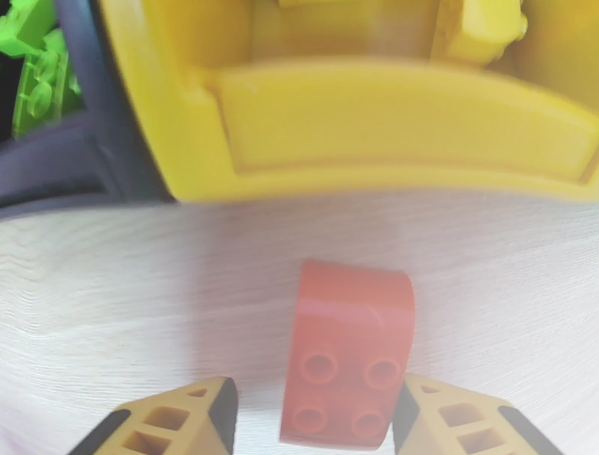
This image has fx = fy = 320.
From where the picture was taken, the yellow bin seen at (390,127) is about 4.9 cm away.
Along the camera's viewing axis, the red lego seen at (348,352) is 7.4 cm out.
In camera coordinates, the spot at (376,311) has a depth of 7.5 cm.
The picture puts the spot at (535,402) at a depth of 9.4 cm.
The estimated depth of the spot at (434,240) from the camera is 9.3 cm.
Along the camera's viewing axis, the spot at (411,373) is 8.6 cm out.
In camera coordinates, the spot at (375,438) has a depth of 7.4 cm.
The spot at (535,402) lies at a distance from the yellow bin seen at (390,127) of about 13.5 cm.
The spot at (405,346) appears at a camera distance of 7.4 cm.
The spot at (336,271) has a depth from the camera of 8.7 cm.
